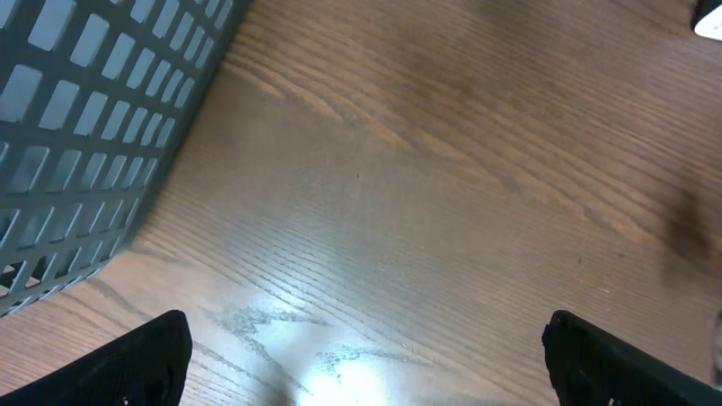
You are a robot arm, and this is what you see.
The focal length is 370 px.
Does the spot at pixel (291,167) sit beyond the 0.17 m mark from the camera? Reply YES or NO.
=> YES
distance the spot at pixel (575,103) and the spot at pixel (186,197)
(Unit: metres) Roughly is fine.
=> 0.38
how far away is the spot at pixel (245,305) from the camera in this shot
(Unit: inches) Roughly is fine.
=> 14
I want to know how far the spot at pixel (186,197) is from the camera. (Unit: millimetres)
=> 353
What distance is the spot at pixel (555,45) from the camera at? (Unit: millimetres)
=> 341
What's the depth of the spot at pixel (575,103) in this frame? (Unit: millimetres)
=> 342
